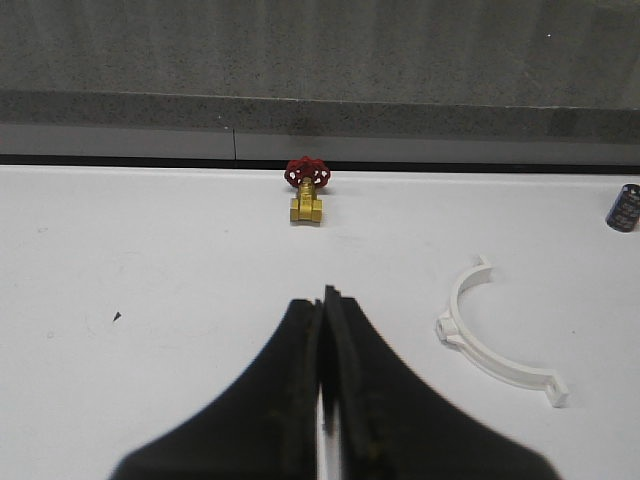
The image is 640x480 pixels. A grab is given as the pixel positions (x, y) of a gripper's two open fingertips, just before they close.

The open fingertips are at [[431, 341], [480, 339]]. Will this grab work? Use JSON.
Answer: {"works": true}

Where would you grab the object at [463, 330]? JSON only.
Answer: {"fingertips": [[427, 334], [472, 329]]}

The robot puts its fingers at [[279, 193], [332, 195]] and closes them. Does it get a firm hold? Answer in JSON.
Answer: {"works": true}

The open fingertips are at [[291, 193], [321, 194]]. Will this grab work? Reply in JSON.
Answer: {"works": true}

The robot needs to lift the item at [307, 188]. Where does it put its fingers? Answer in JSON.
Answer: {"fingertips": [[287, 193], [324, 194]]}

